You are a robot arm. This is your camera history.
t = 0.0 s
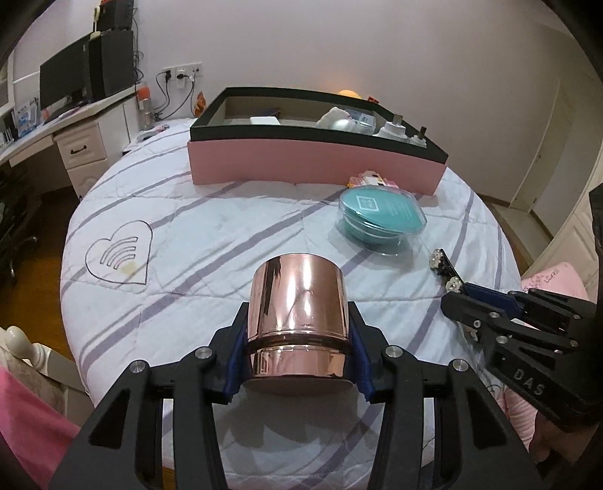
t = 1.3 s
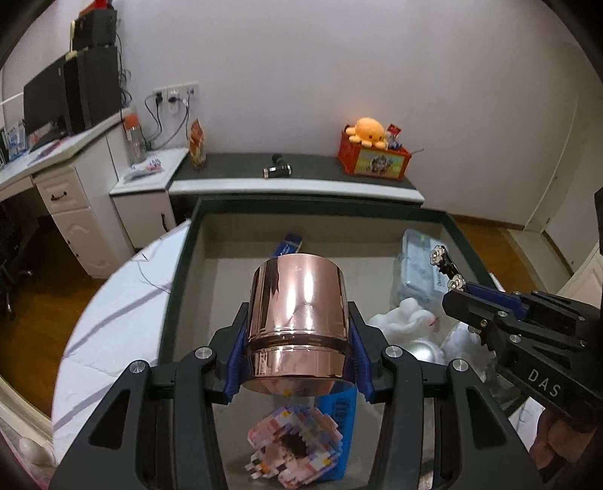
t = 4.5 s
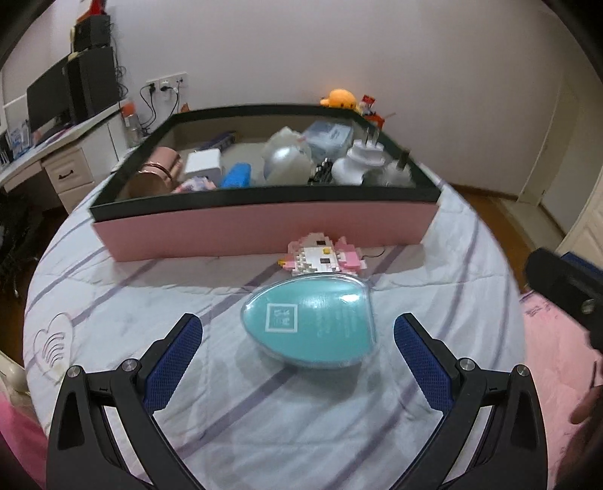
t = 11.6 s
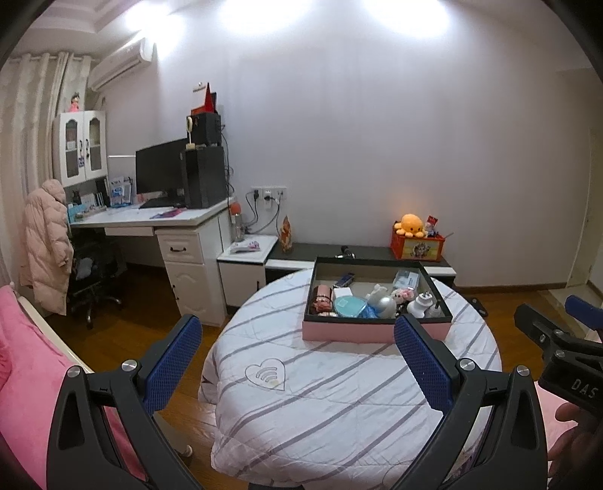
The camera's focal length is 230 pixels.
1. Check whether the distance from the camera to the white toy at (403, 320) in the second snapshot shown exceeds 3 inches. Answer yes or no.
Yes.
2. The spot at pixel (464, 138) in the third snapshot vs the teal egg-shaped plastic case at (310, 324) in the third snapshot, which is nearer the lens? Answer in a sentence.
In the depth comparison of the spot at pixel (464, 138) in the third snapshot and the teal egg-shaped plastic case at (310, 324) in the third snapshot, the closer one is the teal egg-shaped plastic case at (310, 324) in the third snapshot.
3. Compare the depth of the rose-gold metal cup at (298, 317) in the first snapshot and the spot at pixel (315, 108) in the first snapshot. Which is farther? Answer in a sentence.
Of the two, the rose-gold metal cup at (298, 317) in the first snapshot and the spot at pixel (315, 108) in the first snapshot, the farther is the spot at pixel (315, 108) in the first snapshot.
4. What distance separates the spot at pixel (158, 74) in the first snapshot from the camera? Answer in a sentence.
The distance from the camera to the spot at pixel (158, 74) in the first snapshot is 34.2 inches.
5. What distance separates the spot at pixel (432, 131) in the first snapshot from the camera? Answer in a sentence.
The spot at pixel (432, 131) in the first snapshot sits 54.8 inches from the camera.
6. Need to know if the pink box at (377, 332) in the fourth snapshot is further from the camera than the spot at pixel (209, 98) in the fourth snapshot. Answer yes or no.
No.
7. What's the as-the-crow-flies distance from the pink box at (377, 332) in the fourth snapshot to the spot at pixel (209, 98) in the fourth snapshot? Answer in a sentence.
The pink box at (377, 332) in the fourth snapshot and the spot at pixel (209, 98) in the fourth snapshot sit about 57.5 inches from each other.
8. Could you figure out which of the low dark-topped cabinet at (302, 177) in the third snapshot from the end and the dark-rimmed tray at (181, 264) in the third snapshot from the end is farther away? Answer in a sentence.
Seen from the camera, of the low dark-topped cabinet at (302, 177) in the third snapshot from the end and the dark-rimmed tray at (181, 264) in the third snapshot from the end the further one is the low dark-topped cabinet.
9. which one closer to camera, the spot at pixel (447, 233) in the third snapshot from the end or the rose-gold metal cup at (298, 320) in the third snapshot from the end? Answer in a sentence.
Between the spot at pixel (447, 233) in the third snapshot from the end and the rose-gold metal cup at (298, 320) in the third snapshot from the end, the one that comes first in depth is the rose-gold metal cup at (298, 320) in the third snapshot from the end.
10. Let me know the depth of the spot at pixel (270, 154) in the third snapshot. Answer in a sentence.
Seen from the camera, the spot at pixel (270, 154) in the third snapshot lies at a depth of 8.0 inches.
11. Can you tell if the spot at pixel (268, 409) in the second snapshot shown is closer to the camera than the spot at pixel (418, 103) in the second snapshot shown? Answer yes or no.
Yes.
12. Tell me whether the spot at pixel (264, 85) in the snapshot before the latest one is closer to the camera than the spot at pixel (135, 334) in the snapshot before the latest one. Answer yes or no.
No.
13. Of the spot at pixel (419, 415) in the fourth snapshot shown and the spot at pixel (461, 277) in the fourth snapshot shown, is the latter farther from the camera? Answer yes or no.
Yes.
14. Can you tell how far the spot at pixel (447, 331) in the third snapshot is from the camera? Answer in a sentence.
The spot at pixel (447, 331) in the third snapshot is at a depth of 5.3 inches.
